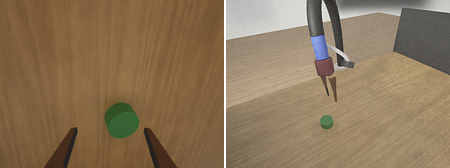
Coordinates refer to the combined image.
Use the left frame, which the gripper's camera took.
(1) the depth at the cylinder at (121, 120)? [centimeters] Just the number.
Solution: 20.4
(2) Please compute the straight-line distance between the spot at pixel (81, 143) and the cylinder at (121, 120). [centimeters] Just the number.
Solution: 8.8
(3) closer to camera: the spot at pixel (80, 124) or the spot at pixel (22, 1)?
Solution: spot at pixel (22, 1)
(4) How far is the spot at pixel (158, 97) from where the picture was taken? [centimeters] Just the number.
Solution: 23.8
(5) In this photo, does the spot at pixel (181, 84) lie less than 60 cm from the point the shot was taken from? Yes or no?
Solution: yes
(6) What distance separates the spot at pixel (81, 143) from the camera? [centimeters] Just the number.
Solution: 23.6
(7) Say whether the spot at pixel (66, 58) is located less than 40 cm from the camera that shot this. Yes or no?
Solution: yes
